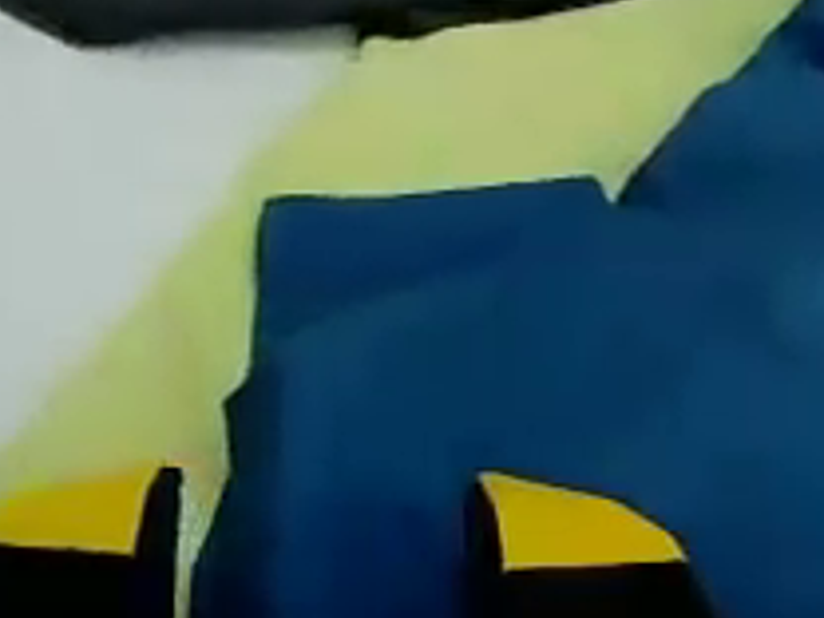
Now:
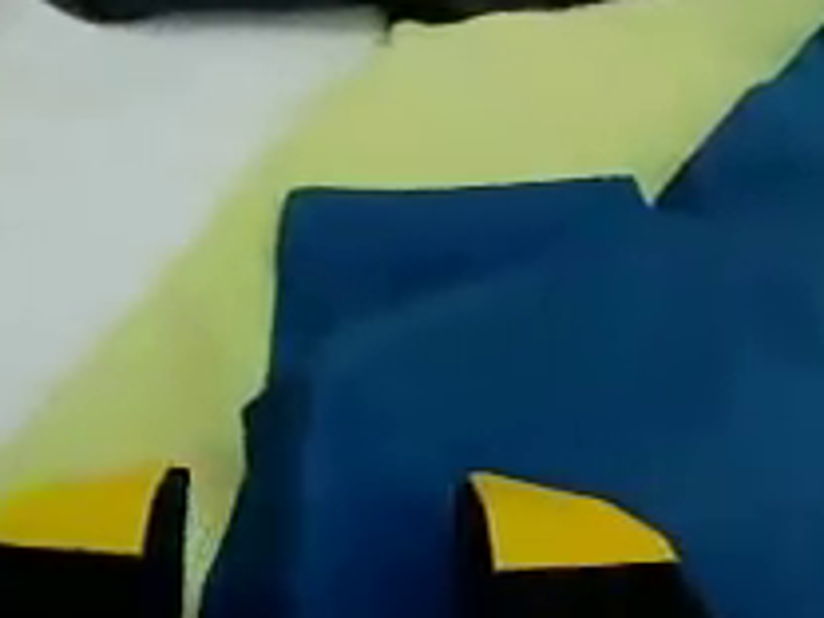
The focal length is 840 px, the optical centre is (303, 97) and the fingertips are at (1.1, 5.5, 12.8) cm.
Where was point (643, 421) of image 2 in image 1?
[606, 414]
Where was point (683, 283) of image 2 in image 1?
[643, 278]
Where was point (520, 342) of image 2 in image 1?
[483, 334]
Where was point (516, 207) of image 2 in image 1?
[483, 209]
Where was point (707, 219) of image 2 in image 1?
[667, 216]
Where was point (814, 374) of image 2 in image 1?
[770, 362]
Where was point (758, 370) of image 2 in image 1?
[717, 360]
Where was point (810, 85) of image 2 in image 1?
[766, 83]
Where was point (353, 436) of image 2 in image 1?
[336, 435]
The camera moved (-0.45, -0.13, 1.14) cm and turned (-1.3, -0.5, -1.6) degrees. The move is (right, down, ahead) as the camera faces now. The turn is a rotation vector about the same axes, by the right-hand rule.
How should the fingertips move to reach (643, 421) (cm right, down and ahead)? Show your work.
In image 1: (606, 414)
Lens distortion: too large to triangulate
Depth by eye: about 13.4 cm
Right of the camera: about 6.1 cm
Down from the camera: about 5.8 cm
Offset = (right, down, depth) - fingertips = (6.1, 5.8, 13.4) - (1.1, 5.5, 12.8) = (5.0, 0.3, 0.6) cm
Between the fingers? maybe
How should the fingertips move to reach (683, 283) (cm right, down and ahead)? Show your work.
In image 1: (643, 278)
Lens distortion: too large to triangulate
Depth by eye: about 16.1 cm
Right of the camera: about 8.0 cm
Down from the camera: about 3.9 cm
Offset = (right, down, depth) - fingertips = (8.0, 3.9, 16.1) - (1.1, 5.5, 12.8) = (6.9, -1.6, 3.3) cm
Between the fingers? no
